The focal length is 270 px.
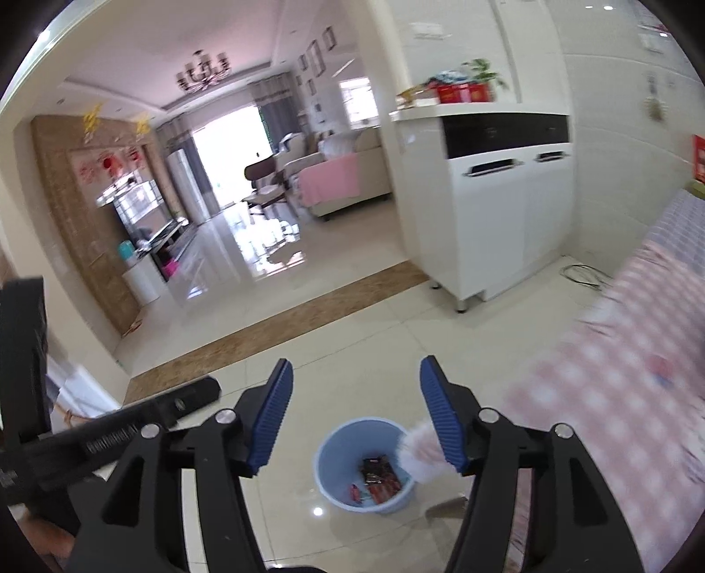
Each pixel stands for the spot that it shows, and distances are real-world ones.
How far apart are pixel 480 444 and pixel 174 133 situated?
6.264m

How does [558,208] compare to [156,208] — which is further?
[156,208]

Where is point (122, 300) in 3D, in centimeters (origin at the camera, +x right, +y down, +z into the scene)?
(-241.5, 5.8, 204.6)

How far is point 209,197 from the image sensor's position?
4801 millimetres

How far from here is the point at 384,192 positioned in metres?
2.592

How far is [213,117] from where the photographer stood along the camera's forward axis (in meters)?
4.111

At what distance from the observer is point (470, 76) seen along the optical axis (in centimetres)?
85.1

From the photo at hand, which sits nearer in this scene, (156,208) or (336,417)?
(336,417)

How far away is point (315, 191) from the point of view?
236.1 cm

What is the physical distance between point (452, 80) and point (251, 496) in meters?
1.662

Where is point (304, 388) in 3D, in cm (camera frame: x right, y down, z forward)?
(-21.0, 38.5, 106.3)

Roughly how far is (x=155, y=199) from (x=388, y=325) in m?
4.371

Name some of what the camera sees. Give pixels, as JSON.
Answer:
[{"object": "pink checked cloth", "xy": [617, 379]}]

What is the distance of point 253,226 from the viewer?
10.674 ft

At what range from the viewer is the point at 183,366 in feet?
4.412

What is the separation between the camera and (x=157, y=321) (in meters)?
1.933

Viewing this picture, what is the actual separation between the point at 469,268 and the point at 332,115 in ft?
11.222

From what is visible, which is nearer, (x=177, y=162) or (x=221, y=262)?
(x=221, y=262)
